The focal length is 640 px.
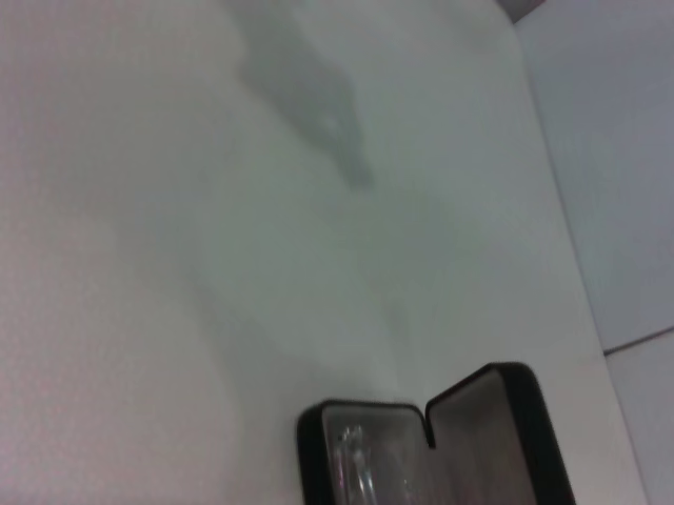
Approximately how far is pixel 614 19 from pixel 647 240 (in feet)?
0.742

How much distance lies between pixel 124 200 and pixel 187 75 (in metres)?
0.080

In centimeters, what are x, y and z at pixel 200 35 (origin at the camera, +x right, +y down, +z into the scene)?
(-6.8, -10.4, 30.4)

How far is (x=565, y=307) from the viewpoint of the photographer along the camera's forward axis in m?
0.488

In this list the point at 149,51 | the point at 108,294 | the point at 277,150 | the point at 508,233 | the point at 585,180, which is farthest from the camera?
the point at 585,180

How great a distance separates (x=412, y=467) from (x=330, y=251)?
0.106m

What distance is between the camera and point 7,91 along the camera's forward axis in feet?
0.718

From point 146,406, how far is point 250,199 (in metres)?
0.107

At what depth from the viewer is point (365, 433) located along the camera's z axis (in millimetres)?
256

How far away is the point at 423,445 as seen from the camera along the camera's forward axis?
0.278 m

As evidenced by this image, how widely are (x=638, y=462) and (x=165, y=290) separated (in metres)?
0.380

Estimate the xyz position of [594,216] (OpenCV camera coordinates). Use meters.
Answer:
(0.212, -0.032, 0.543)

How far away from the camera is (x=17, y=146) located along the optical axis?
0.213 m

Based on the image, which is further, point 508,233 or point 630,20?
point 630,20

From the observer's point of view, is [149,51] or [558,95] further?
[558,95]

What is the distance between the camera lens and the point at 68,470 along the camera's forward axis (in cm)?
18.5

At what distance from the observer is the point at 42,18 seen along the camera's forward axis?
0.240 meters

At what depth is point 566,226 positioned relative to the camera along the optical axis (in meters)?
0.559

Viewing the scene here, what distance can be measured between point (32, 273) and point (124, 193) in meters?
0.049

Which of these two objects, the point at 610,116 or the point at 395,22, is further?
the point at 610,116

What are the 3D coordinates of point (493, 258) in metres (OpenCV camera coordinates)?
(0.103, 0.003, 0.439)

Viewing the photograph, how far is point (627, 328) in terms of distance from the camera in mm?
492

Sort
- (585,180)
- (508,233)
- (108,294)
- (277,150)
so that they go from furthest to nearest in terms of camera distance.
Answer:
(585,180) > (508,233) > (277,150) > (108,294)
